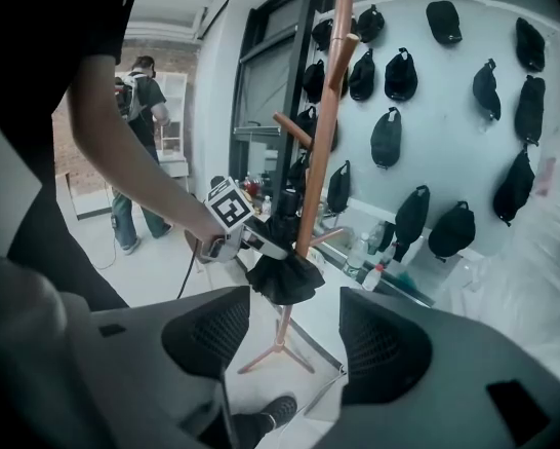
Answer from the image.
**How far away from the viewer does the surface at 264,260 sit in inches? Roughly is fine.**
14

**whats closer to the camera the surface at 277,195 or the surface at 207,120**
surface at 277,195

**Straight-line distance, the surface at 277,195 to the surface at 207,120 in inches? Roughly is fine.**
44

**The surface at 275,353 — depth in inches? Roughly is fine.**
26

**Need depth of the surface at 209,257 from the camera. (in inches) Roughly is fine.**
13

